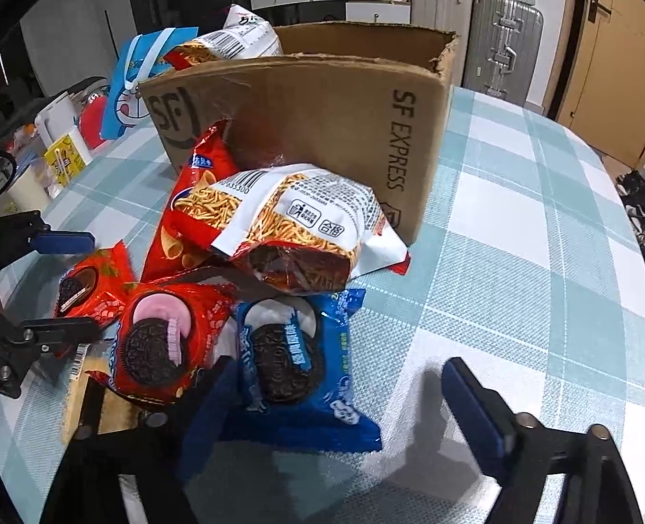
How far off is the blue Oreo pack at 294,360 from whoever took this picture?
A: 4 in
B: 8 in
A
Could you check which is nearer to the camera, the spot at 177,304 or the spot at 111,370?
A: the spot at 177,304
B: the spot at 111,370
B
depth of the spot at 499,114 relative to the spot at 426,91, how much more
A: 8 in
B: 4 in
A
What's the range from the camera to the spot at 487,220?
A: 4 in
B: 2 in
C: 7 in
C
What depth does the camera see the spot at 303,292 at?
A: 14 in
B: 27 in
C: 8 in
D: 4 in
D
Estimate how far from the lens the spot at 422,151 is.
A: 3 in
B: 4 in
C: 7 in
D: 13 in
B
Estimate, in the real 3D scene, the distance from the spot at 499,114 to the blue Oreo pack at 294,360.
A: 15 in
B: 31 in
A
